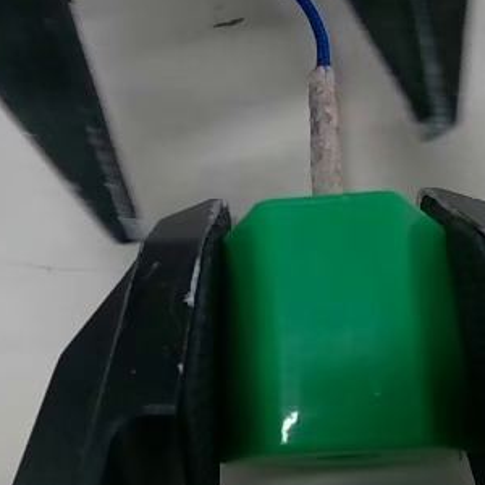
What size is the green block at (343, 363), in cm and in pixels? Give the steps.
Real size ~ 3.0 cm
Edges: (341, 196), (345, 457)
Apparent size = sqrt((345 - 341)**2 + (457 - 196)**2) = 261 px
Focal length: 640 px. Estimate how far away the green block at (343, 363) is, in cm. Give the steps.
Depth = focal length * real size / apparent size = 640 * 3.0 / 261 = 7.4 cm
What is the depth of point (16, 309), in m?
0.099
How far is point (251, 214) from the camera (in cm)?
8.3
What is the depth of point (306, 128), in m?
0.107
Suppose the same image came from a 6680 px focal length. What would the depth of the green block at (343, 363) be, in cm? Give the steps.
Depth = focal length * real size / apparent size = 6680 * 3.0 / 261 = 76.8 cm
